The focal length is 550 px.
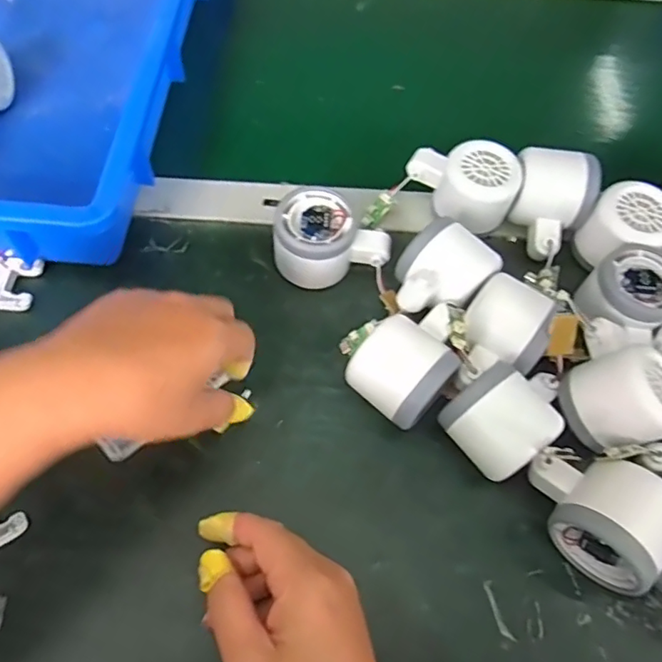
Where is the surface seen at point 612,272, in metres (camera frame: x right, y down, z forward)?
(0.193, -0.040, 0.379)

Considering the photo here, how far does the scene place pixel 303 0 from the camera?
0.621 meters

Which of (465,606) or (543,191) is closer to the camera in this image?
(465,606)

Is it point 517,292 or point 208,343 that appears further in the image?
point 517,292

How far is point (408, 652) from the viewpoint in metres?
0.306

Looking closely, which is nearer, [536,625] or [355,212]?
[536,625]

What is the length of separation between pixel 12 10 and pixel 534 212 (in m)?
0.514

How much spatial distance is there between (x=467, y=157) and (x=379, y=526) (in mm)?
273

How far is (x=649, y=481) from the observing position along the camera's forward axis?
31.4 centimetres

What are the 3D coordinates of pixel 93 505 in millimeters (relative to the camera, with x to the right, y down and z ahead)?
(-145, 107, 328)

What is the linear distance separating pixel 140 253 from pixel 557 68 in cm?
49.3

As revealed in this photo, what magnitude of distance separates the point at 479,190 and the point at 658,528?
0.247 meters

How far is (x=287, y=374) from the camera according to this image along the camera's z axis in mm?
383

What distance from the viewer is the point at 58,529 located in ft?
1.054

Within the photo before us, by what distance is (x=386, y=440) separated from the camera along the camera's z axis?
36.0 cm

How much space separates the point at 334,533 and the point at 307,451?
2.11 inches

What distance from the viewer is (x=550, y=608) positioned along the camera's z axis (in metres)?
0.323

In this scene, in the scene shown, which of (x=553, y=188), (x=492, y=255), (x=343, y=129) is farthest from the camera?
(x=343, y=129)

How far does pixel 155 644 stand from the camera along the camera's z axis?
30.1 centimetres

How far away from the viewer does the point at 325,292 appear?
1.371 feet

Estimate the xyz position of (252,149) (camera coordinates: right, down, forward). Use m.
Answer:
(-0.068, -0.158, 0.477)

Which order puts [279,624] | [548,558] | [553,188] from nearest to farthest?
[279,624], [548,558], [553,188]

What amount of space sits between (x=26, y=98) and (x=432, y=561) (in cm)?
49.5
